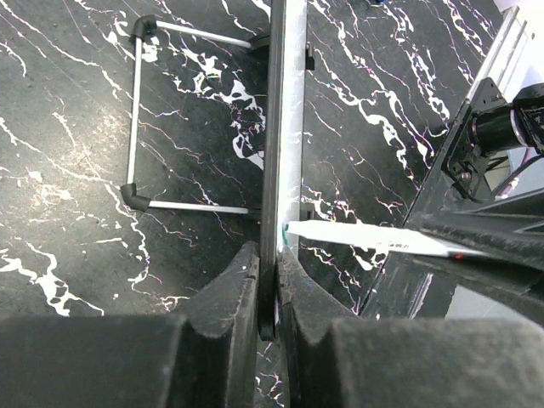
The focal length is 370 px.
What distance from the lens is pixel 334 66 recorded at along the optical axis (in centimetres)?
40.8

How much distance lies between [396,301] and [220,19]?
1.139 ft

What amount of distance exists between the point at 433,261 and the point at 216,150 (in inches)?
8.57

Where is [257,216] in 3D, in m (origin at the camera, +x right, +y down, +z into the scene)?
(-0.013, 0.011, 0.337)

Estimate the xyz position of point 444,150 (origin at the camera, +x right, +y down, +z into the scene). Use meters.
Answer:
(0.230, -0.071, 0.489)

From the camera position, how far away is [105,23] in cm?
29.0

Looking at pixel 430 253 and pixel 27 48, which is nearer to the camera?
pixel 430 253

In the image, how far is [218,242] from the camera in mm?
316

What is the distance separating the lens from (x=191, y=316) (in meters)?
0.07

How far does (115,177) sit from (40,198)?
0.170 feet

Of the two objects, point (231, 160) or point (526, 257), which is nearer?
point (526, 257)

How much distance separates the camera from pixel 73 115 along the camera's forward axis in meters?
0.27

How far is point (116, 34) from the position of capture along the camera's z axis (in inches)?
11.53

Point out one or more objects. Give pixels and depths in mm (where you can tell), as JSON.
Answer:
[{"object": "thin wire stand", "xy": [136, 127]}, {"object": "whiteboard", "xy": [283, 127], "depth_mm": 132}]

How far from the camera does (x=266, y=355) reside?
32.6 centimetres

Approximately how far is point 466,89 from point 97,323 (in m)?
0.61

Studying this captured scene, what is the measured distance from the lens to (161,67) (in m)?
0.31

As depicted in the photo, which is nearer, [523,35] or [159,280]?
[159,280]
